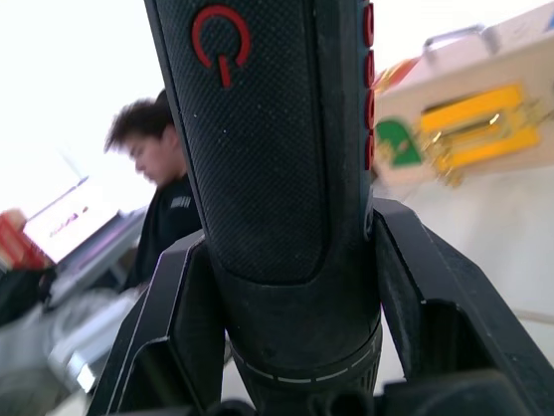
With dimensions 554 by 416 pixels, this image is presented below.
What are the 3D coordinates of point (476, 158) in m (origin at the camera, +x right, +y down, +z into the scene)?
(0.207, -0.051, 0.410)

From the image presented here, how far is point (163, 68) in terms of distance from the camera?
0.198 ft

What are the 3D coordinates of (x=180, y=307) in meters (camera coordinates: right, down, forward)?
(-0.016, 0.017, 0.065)

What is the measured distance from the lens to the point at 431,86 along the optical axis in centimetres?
40.2

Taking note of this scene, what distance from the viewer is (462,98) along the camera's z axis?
0.388 meters

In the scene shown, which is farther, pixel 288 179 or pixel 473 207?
pixel 473 207

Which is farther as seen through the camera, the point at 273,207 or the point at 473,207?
the point at 473,207

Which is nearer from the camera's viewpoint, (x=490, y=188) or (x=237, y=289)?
(x=237, y=289)

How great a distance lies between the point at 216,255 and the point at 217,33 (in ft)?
0.129

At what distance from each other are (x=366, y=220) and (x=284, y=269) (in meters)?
0.018

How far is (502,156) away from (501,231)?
3.42 inches

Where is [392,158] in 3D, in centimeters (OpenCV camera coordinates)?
(13.9, -5.9, 47.5)

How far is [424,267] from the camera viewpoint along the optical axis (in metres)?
0.064

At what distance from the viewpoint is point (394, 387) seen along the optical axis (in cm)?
5.0

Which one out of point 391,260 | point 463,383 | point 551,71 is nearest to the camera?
point 463,383

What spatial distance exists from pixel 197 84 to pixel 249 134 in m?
0.011

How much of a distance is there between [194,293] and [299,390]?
0.034 metres

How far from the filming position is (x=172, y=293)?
6.9 cm

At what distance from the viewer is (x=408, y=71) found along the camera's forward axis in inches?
18.60

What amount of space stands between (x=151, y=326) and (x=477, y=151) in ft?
1.370

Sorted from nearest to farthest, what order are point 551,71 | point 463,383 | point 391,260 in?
1. point 463,383
2. point 391,260
3. point 551,71

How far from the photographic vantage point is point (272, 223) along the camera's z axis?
6.6 cm

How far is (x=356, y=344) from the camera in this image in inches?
3.26
